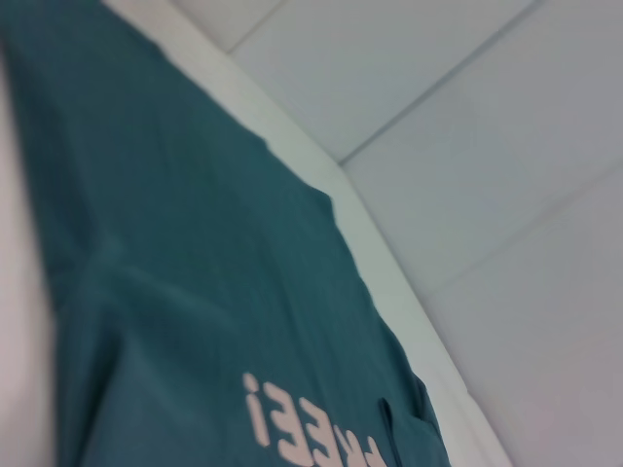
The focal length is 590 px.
Which one is deeper in the image, pixel (477, 287) or pixel (163, 79)?
A. pixel (477, 287) B. pixel (163, 79)
=> A.
depth from camera for pixel (568, 403)
A. 1275 mm B. 1826 mm C. 621 mm D. 890 mm
=> D.
Please report the distance between the lens and pixel (463, 347).
A. 1018 mm B. 477 mm
=> A.
What's the distance from my viewpoint to pixel (29, 367)?
A. 236 mm B. 1527 mm C. 820 mm D. 440 mm
=> A.
Range to pixel (46, 324)?
A. 181 mm B. 127 mm C. 259 mm
=> C.
How far from the camera would you say pixel (267, 426) is?
A. 357 mm B. 235 mm C. 155 mm
=> A.
Could you tell me how far apart pixel (29, 367) and pixel (568, 403) really are?
A. 1263 mm B. 846 mm
=> B.
